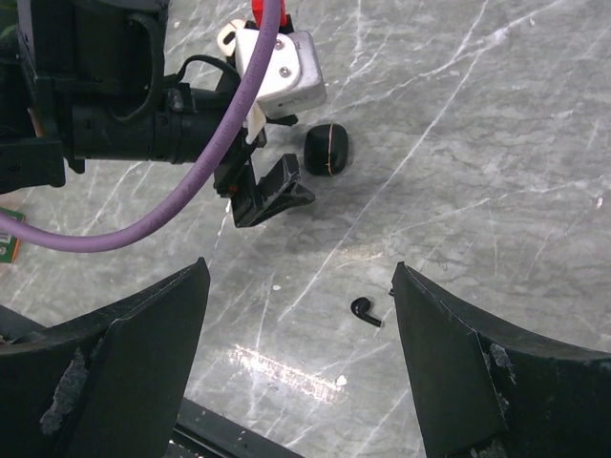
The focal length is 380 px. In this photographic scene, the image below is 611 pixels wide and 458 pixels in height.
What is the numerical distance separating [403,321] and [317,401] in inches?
9.44

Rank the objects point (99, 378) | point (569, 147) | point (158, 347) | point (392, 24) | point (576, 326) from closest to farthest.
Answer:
point (99, 378) < point (158, 347) < point (576, 326) < point (569, 147) < point (392, 24)

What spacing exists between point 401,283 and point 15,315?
55.2 cm

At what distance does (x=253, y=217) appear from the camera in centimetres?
31.3

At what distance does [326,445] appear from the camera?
0.326 metres

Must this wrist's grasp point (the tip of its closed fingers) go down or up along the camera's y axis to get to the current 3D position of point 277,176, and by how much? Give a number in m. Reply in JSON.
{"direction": "up", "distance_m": 0.056}

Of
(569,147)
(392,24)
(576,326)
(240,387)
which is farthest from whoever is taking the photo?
(392,24)

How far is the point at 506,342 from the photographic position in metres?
0.074

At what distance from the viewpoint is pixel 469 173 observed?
34.2cm

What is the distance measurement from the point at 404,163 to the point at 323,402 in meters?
0.235

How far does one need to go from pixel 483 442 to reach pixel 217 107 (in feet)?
0.860

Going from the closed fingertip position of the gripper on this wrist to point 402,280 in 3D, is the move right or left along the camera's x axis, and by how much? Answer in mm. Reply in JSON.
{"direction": "right", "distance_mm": 38}

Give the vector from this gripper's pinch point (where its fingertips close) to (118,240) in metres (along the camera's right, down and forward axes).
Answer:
(-0.088, -0.012, 0.031)

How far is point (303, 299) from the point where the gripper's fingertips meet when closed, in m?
0.221

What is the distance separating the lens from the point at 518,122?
1.113 feet

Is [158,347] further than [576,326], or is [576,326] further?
[576,326]

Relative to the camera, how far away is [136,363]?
9.0 centimetres

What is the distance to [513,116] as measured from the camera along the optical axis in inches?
13.48

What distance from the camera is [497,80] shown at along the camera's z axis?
0.355 m

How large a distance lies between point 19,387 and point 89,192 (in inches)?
19.97

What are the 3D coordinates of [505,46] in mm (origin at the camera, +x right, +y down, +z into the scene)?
(187, -175, 360)

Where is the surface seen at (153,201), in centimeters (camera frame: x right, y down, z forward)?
(-19.3, -3.0, 45.3)

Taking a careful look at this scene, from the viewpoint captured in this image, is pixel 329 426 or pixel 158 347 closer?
pixel 158 347

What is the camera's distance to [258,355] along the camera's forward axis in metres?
0.365

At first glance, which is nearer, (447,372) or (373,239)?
(447,372)

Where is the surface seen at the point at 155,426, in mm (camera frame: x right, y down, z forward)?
(-43, 54, 101)

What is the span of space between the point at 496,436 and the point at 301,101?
0.211 m
